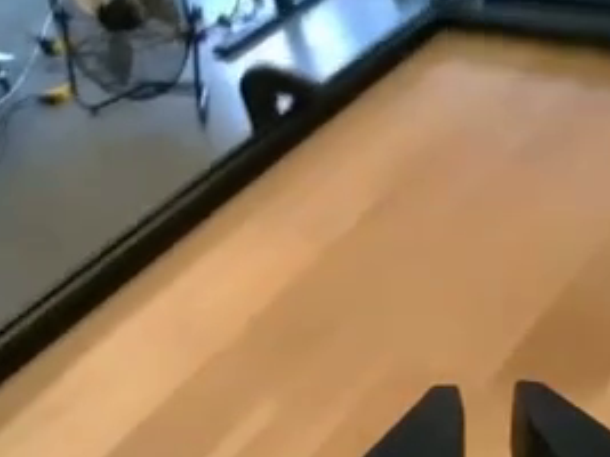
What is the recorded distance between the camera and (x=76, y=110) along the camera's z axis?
311.1 cm

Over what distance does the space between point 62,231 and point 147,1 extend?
902 millimetres

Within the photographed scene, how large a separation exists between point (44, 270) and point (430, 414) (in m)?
2.287

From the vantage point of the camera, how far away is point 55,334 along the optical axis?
45.4cm

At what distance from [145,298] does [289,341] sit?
4.37 inches

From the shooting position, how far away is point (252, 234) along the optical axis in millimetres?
487

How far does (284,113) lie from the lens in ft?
1.867

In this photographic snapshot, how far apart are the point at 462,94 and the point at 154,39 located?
243.5cm

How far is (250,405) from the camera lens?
1.210 feet

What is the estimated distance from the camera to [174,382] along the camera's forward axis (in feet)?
1.304

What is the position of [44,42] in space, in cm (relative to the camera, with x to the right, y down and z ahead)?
(-117.3, -83.9, 364.3)

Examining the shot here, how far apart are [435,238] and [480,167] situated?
0.074 metres

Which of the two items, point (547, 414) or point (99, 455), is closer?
point (547, 414)

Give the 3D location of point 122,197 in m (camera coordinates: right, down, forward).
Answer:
(-0.573, -0.092, 2.469)

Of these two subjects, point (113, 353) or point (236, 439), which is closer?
point (236, 439)

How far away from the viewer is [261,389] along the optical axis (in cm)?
37.5

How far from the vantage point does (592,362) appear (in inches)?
12.96

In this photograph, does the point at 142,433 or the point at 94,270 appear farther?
the point at 94,270

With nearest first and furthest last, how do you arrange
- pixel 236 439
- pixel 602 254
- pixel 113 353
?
1. pixel 236 439
2. pixel 602 254
3. pixel 113 353

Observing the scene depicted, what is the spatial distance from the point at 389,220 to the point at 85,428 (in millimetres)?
209

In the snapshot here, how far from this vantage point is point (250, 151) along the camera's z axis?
0.542 m

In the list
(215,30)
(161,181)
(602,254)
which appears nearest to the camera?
(602,254)

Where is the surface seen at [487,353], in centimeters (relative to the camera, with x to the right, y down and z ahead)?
(8.9, 6.1, 35.2)
